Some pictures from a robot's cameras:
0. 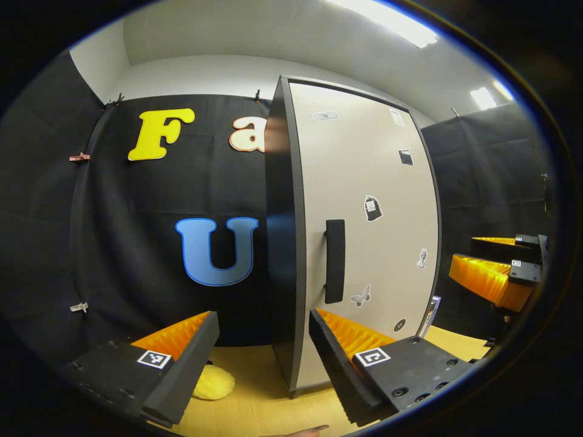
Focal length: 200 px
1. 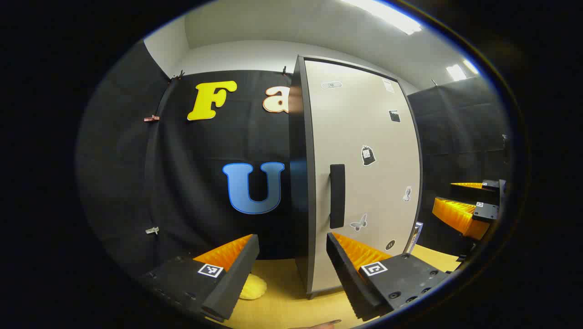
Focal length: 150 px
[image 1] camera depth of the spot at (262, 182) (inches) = 29.1
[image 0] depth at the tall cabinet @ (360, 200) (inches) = 12.5
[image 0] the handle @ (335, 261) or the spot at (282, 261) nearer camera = handle @ (335, 261)
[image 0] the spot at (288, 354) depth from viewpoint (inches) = 12.6
